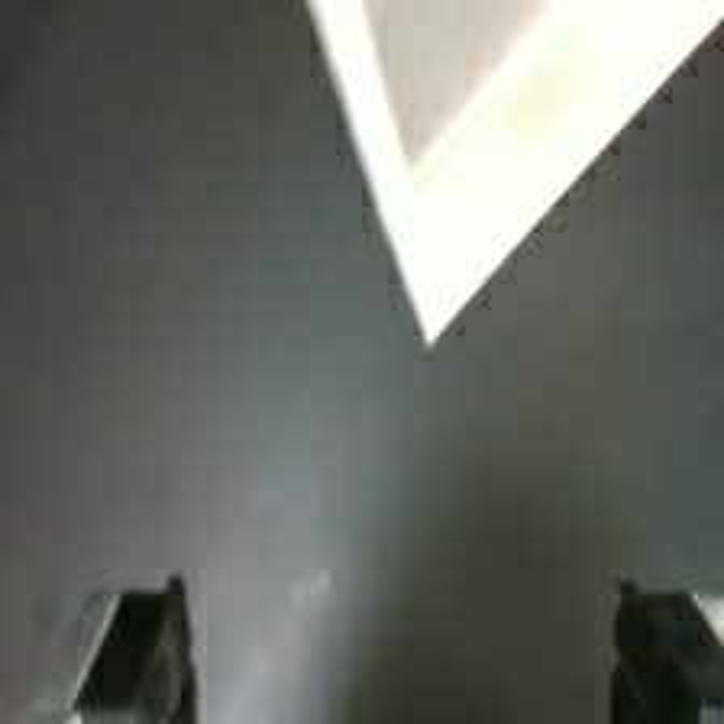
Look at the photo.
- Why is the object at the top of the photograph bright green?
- The object at the top is not green; it is white.
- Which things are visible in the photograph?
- A bright white object with a pointed corner, a dark grey surface and two dark gripper fingers are visible.
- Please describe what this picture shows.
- The picture shows a close view of a smooth, dark grey surface with the corner of a bright white object extending in from the top and the tips of a gripper at the lower corners.
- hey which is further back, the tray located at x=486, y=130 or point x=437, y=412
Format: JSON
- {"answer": "point x=437, y=412"}
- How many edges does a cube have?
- Twelve edges.
